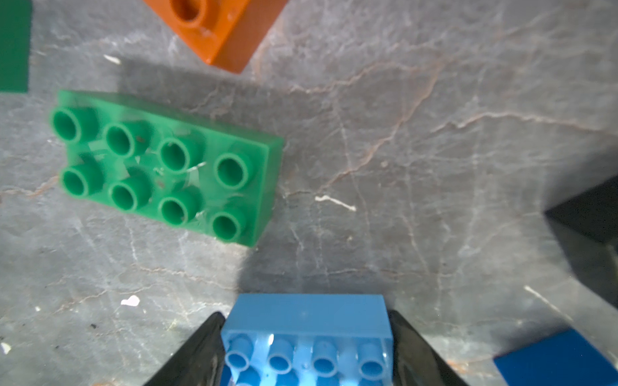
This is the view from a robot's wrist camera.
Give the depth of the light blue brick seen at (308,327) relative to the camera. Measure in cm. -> About 7.9 centimeters from the camera.
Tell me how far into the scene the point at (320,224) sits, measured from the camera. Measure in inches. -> Estimated at 3.4 inches.
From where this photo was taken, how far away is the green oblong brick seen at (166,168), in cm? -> I'd estimate 6.0 centimeters.
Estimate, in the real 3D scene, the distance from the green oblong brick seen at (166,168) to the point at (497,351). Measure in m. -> I get 0.142 meters.
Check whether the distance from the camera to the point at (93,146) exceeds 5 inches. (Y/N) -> N
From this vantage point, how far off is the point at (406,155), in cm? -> Depth: 7.5 centimeters.
